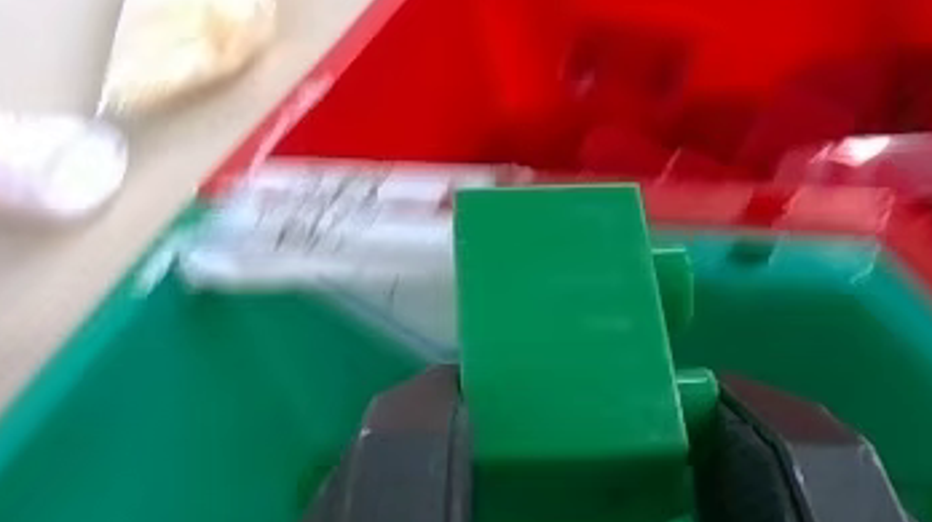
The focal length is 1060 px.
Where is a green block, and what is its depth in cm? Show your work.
Pixel: (566, 349)
Edges: (462, 370), (667, 343)
Apparent span = √((667 - 462)² + (370 - 343)²) = 207 px
Physical span ≈ 1.8 cm
Distance = focal length × physical span / apparent span = 1060 × 1.8 / 207 = 9.2 cm
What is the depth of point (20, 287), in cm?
36.5
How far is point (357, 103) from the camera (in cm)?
25.8
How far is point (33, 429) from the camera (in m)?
0.185
